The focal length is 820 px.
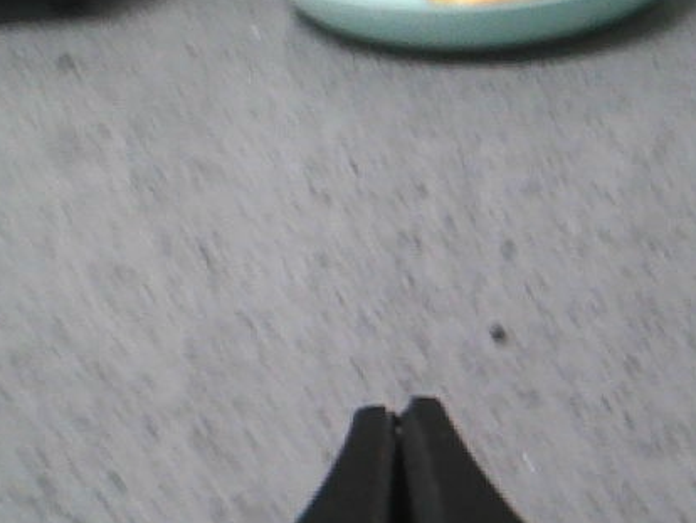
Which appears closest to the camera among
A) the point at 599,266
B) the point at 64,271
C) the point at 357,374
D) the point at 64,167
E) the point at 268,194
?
the point at 357,374

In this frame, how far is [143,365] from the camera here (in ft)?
0.687

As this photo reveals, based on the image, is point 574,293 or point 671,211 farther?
point 671,211

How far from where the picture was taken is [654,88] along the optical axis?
11.72 inches

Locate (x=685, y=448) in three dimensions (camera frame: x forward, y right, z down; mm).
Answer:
(169, 70, 39)

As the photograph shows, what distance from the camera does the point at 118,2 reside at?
1.393 feet

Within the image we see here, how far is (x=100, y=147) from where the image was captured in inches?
12.01

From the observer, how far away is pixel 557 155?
267mm

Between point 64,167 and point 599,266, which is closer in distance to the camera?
point 599,266

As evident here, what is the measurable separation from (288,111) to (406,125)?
0.157 feet

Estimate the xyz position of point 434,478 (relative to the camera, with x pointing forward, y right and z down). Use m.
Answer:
(0.091, 0.010, 0.024)

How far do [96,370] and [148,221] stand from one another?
66mm

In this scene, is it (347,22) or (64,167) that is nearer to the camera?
(64,167)

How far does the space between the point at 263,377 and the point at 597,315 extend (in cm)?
8.5

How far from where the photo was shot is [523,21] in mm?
308

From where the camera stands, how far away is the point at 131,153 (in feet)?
0.981

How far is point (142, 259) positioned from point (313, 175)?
63mm

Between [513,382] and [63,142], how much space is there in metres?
0.201

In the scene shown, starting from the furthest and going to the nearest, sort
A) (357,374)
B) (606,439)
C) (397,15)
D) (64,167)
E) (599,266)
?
1. (397,15)
2. (64,167)
3. (599,266)
4. (357,374)
5. (606,439)

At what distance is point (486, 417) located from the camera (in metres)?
0.183

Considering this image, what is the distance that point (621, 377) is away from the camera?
0.187 metres

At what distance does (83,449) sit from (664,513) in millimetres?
124

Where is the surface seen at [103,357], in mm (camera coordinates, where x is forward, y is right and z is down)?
(213, -61, 24)
